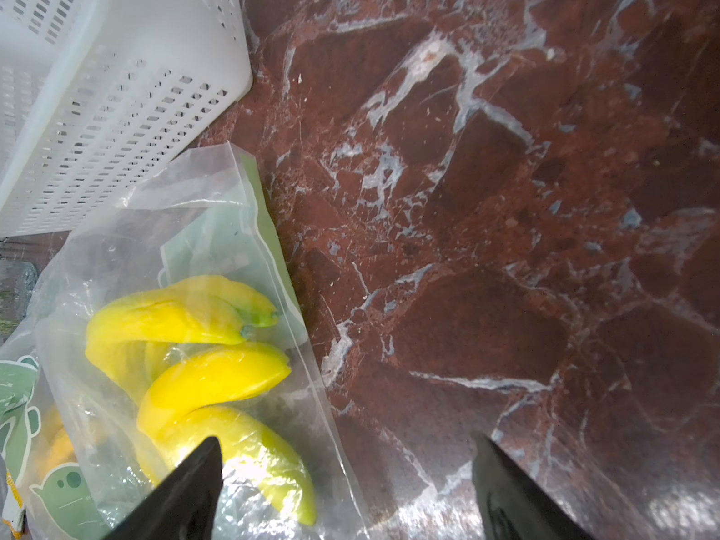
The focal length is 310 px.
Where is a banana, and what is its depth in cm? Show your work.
Location: (225, 374)
Opposite edges: (197, 355), (217, 403)
Span in the image = sqrt((217 - 197)**2 + (403 - 355)**2) = 52 px
Real span ~ 2.8 cm
Distance from the camera = focal length * real span / span in the image = 310 * 2.8 / 52 = 16.7 cm
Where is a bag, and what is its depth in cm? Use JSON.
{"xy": [162, 330], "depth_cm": 18.1}
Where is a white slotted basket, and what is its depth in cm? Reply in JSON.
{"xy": [98, 84], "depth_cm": 16.4}
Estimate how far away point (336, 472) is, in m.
0.177
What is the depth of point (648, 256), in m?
0.108
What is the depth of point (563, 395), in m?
0.121
